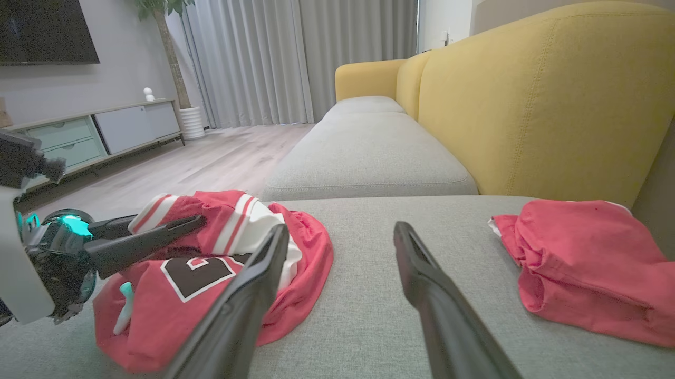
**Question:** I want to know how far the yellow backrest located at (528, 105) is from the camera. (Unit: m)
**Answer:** 0.49 m

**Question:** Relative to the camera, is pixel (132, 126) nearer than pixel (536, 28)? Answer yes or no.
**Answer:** no

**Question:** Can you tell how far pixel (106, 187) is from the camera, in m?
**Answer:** 1.83 m

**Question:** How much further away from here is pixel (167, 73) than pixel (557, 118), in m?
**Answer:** 2.57 m

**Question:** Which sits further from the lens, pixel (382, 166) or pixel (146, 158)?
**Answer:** pixel (146, 158)

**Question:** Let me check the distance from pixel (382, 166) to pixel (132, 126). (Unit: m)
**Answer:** 2.52 m

